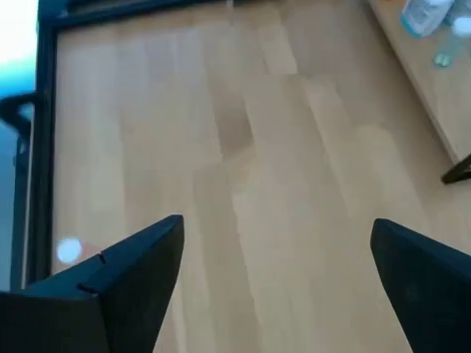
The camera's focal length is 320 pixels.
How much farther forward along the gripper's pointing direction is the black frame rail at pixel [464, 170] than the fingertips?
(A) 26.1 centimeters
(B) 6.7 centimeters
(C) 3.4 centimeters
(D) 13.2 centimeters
A
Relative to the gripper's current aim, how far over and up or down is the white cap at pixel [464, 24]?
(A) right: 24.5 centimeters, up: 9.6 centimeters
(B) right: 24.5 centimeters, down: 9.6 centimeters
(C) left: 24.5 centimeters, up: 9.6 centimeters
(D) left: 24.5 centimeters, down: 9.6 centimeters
A
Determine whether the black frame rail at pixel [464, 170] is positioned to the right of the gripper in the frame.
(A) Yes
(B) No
A
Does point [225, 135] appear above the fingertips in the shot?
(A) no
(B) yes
B
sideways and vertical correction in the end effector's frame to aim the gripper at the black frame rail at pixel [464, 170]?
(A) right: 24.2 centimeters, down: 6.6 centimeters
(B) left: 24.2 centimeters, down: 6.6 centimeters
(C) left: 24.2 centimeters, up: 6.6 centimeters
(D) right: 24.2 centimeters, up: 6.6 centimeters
A
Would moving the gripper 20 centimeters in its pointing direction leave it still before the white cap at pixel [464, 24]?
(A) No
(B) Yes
B
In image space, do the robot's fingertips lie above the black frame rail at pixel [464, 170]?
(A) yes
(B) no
B
